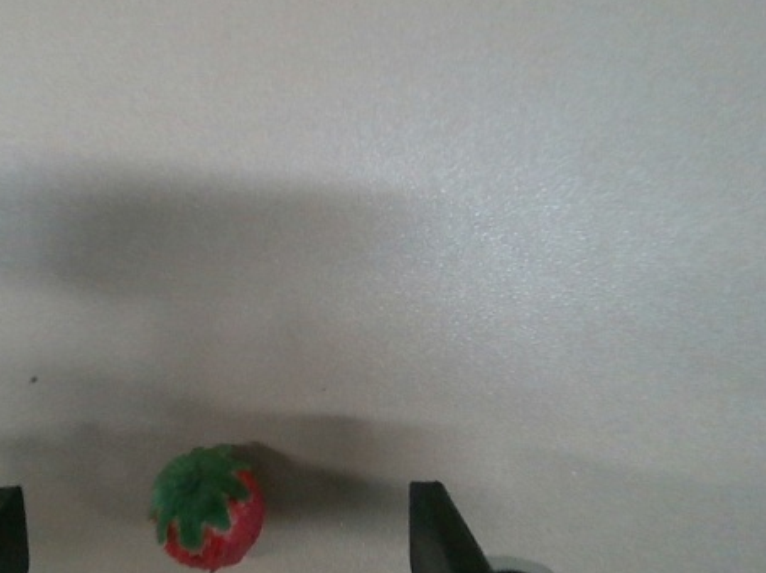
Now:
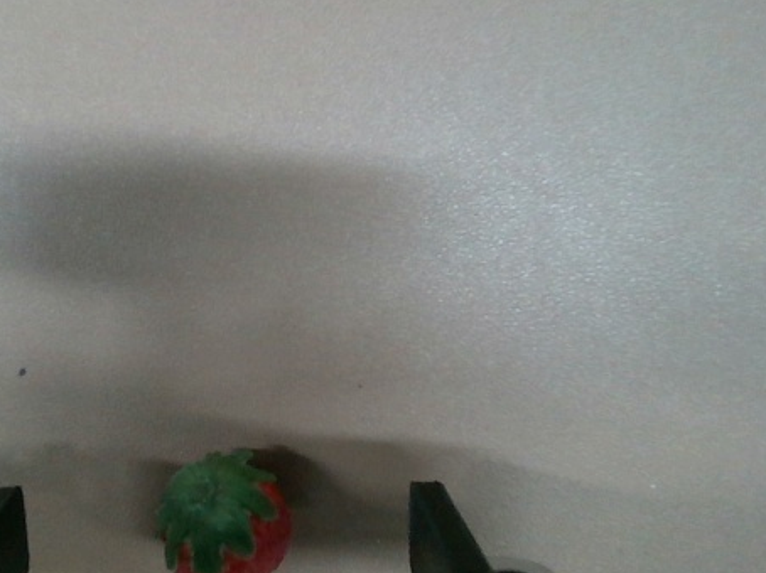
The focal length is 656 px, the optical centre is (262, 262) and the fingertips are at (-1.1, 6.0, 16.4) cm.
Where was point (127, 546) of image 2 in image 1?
[123, 526]
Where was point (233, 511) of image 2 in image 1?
[214, 495]
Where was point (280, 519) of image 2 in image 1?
[256, 501]
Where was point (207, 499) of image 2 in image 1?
[192, 486]
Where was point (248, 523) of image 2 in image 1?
[226, 505]
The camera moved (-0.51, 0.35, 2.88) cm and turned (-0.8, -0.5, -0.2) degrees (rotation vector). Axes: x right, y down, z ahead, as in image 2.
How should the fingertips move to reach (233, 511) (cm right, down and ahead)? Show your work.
Match in image 1: (214, 495)
Lens distortion: small
With the camera's turn undone = (214, 495) rotated by (0.8, 0.5, 0.2) degrees = (219, 484)
Parallax in y = 484 - 511 = -27 px
Pixels from centre = 484 - 262 = 222 px
Depth = (focal length * move down - pixels from centre * move ahead) / parallax = (656 * 0.35 - 222 * 2.88) / (-27) = (229.6 - 639.36) / (-27) = -409.76 / (-27) = 15.2 cm
Right of the camera = (x - centre x) * depth / focal length = (233 - 262) * 15.2 / 656 = -0.7 cm
Down from the camera = (y - centre y) * depth / focal length = (511 - 262) * 15.2 / 656 = 5.8 cm
From the fingertips = (right, down, depth) - fingertips = (-0.7, 5.8, 15.2) - (-1.1, 6.0, 16.4) = (0.4, -0.2, -1.2) cm
Between the fingers? yes
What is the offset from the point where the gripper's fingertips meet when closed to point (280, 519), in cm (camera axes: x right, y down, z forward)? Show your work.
Match in image 1: (256, 501)
Lens distortion: small
With the camera's turn undone = (256, 501) rotated by (0.8, 0.5, 0.2) degrees = (261, 491)
Parallax in y = 491 - 519 = -28 px
Pixels from centre = 491 - 262 = 229 px
Depth = (focal length * move down - pixels from centre * move ahead) / parallax = (656 * 0.35 - 229 * 2.88) / (-28) = (229.6 - 659.52) / (-28) = -429.92 / (-28) = 15.4 cm
Right of the camera = (x - centre x) * depth / focal length = (280 - 262) * 15.4 / 656 = 0.4 cm
Down from the camera = (y - centre y) * depth / focal length = (519 - 262) * 15.4 / 656 = 6.0 cm
From the fingertips = (right, down, depth) - fingertips = (0.4, 6.0, 15.4) - (-1.1, 6.0, 16.4) = (1.5, 0.0, -1.0) cm
Between the fingers? yes
